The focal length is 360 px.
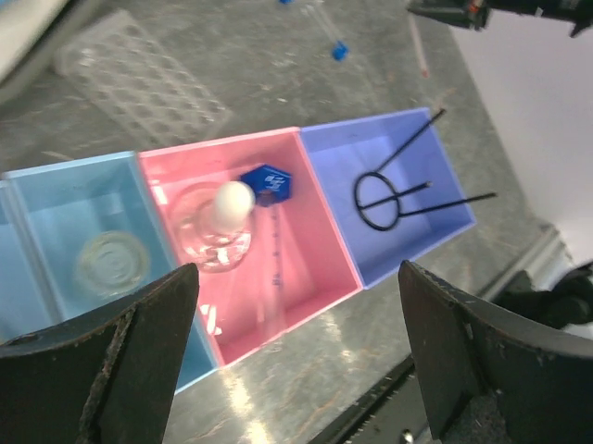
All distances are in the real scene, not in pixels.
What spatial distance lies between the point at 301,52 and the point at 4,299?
1.383 feet

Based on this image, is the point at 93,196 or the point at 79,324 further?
the point at 93,196

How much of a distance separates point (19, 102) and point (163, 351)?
0.963 ft

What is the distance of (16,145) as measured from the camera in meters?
0.283

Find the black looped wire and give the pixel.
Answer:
(384, 192)

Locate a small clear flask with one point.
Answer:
(215,231)

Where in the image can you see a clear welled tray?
[139,79]

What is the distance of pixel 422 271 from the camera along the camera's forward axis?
0.404 feet

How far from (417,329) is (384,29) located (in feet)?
2.017

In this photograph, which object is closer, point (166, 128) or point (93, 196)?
point (93, 196)

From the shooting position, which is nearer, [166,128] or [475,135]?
[166,128]

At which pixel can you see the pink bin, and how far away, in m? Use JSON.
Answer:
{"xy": [315, 268], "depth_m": 0.385}

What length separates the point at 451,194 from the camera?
484 millimetres

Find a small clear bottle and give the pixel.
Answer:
[111,262]

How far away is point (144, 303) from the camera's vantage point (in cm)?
9.9

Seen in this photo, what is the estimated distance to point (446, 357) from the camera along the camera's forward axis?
0.099 m

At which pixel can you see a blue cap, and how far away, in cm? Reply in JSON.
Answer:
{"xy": [267, 179], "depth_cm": 34.7}

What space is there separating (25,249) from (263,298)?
199 millimetres

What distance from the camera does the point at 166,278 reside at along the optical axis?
119 millimetres

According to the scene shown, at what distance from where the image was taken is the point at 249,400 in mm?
332

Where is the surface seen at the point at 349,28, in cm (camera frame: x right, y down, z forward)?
(7.4, -30.1, 55.6)

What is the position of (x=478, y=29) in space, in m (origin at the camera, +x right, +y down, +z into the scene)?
(0.233, -0.256, 0.474)

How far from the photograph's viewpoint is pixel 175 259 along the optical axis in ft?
0.842
